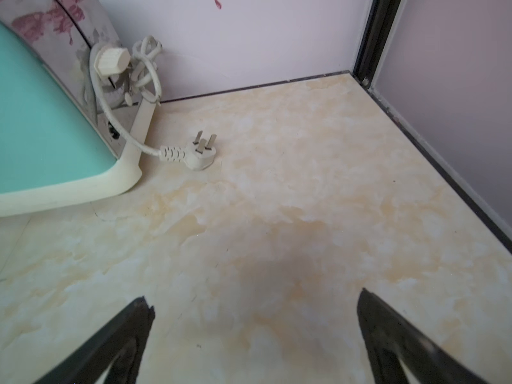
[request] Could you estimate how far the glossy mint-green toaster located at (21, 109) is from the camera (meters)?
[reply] 0.170
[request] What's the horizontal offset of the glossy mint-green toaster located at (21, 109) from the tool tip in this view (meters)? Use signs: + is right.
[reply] -0.186
